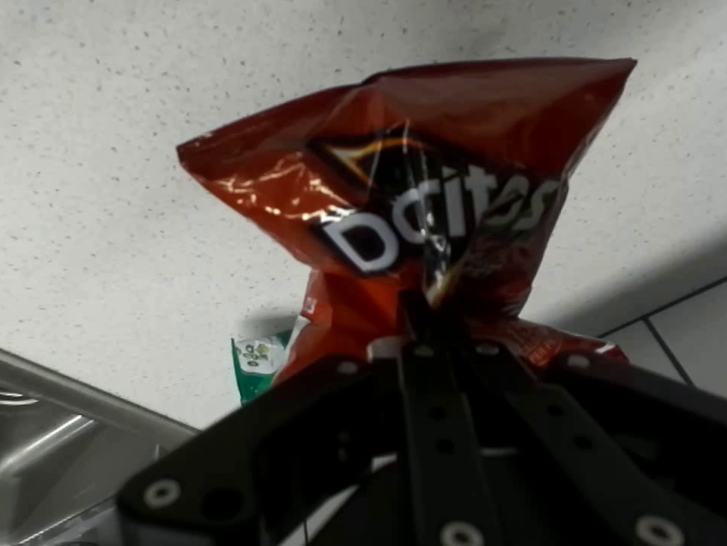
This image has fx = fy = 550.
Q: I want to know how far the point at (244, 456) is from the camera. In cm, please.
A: Roughly 9.1 centimetres from the viewpoint.
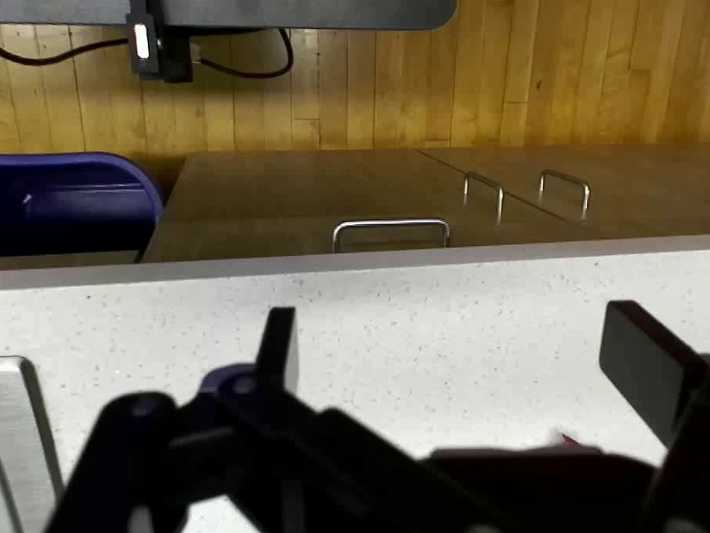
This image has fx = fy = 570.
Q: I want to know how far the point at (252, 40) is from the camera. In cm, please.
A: Roughly 113.9 centimetres from the viewpoint.
